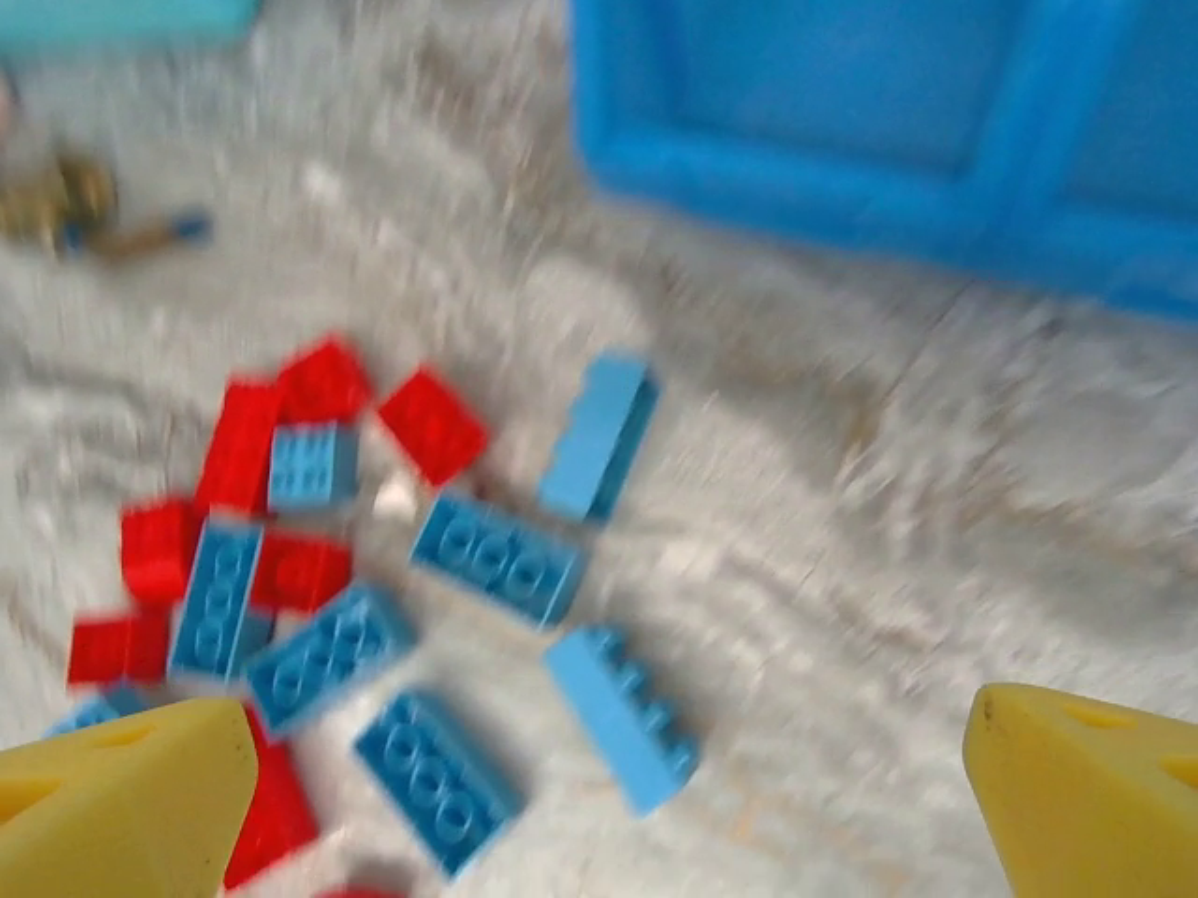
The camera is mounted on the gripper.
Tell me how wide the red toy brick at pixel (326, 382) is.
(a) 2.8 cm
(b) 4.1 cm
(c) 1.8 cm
(b) 4.1 cm
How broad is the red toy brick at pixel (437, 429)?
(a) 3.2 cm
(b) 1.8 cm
(a) 3.2 cm
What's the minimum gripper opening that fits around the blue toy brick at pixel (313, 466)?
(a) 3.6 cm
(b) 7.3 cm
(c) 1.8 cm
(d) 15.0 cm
(a) 3.6 cm
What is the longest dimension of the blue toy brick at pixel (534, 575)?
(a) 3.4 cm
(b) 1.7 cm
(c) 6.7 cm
(c) 6.7 cm
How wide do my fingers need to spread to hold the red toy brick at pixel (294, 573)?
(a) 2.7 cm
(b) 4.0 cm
(b) 4.0 cm
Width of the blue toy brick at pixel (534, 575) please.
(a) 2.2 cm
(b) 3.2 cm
(b) 3.2 cm
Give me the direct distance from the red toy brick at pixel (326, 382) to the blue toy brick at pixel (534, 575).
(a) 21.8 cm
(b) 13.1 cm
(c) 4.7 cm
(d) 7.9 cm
(b) 13.1 cm
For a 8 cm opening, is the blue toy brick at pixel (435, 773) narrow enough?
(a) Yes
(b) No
(a) Yes
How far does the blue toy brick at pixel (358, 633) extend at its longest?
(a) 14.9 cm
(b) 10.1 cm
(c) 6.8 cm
(c) 6.8 cm
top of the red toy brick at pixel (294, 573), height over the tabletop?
2.3 cm
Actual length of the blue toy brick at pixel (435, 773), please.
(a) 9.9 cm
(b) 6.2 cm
(b) 6.2 cm
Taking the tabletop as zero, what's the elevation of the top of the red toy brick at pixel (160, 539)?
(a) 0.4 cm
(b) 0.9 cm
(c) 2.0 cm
(c) 2.0 cm
